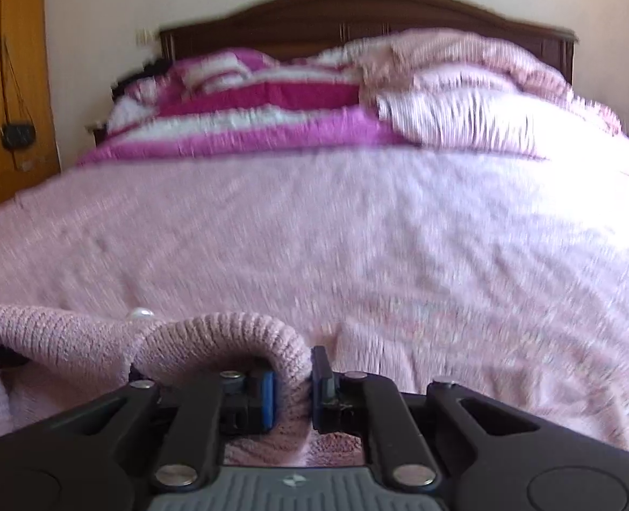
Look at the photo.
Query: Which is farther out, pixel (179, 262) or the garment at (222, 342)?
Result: Pixel (179, 262)
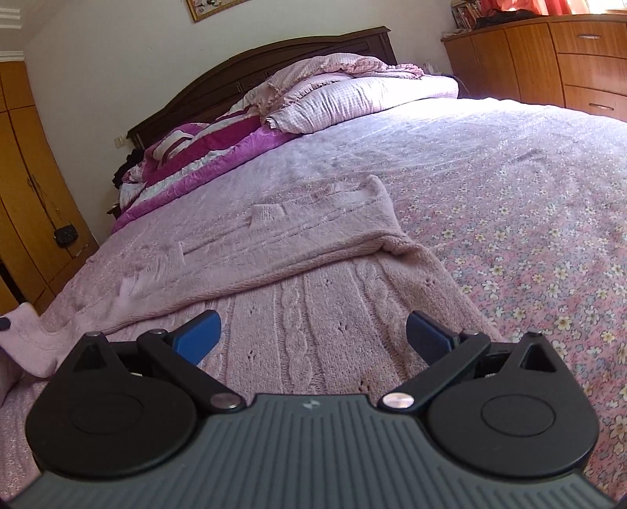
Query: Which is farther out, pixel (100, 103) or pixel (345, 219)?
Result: Pixel (100, 103)
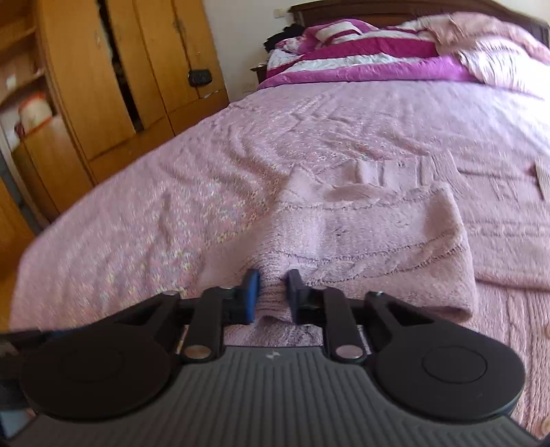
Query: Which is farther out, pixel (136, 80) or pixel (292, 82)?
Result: Pixel (136, 80)
